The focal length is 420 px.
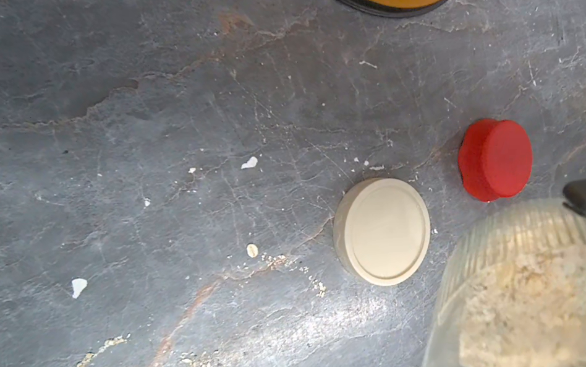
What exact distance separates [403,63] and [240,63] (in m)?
0.129

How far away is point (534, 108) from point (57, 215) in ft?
1.312

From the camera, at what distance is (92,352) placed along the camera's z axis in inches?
10.61

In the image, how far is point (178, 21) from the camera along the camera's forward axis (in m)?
0.287

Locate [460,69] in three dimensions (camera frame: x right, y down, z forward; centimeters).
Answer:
(15.1, -9.6, 35.8)

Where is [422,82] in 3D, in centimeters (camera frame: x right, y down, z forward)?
(11.0, -8.0, 34.4)

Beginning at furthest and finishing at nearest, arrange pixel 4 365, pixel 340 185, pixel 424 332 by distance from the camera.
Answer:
pixel 424 332, pixel 340 185, pixel 4 365

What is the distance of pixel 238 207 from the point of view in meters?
0.297

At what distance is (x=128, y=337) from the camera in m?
0.275

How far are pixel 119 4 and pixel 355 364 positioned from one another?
0.272 m

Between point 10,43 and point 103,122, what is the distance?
1.94 inches

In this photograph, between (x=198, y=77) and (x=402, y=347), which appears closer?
(x=198, y=77)

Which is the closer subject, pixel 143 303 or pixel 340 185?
pixel 143 303

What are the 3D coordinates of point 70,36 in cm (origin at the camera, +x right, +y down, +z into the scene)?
(-11.1, -7.1, 27.1)

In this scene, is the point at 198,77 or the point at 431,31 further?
the point at 431,31

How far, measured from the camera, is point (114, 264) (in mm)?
274

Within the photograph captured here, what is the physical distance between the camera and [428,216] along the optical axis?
34.6cm

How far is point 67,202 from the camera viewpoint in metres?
0.268

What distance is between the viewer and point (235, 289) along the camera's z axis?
0.295m

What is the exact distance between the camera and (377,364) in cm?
32.9

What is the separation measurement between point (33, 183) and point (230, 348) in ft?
0.459

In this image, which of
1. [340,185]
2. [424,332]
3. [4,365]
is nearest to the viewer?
[4,365]

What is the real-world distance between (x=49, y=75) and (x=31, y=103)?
0.016 metres
